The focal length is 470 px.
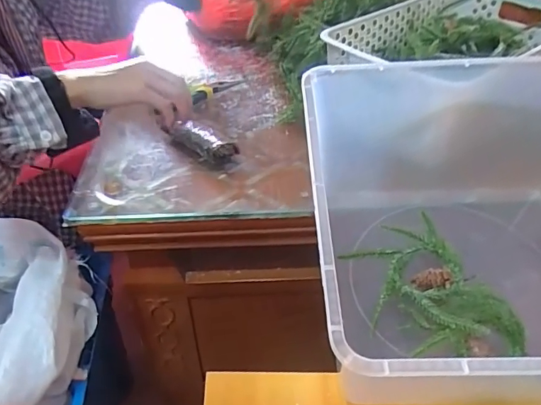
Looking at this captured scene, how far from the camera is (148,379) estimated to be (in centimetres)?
103.0

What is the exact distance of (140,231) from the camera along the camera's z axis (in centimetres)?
54.3

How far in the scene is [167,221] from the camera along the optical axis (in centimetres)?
53.2

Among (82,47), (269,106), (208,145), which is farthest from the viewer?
(82,47)

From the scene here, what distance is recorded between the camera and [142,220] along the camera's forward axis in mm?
530

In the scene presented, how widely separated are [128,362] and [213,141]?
660 mm

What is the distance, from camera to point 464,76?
0.477 meters

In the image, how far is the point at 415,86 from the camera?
0.481 m

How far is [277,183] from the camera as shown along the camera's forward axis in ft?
1.896

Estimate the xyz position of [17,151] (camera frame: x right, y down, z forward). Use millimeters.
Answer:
(-275, -55, 493)

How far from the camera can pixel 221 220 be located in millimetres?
538

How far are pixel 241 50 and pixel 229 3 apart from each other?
0.262ft

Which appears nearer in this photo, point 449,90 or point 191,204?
point 449,90

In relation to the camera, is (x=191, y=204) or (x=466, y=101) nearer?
(x=466, y=101)

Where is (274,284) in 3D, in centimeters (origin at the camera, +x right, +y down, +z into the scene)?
(0.5, 11.7, 64.7)

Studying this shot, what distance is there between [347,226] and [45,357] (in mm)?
405

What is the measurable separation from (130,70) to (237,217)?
8.46 inches

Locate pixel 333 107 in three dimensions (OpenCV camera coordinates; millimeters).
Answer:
(61, -92, 489)

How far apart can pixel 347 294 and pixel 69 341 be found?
374 millimetres

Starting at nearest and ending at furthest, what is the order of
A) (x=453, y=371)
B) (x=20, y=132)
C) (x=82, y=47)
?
(x=453, y=371)
(x=20, y=132)
(x=82, y=47)

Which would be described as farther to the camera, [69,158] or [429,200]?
[69,158]

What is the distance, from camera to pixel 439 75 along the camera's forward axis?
0.473 m

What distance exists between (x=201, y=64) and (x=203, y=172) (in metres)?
0.398
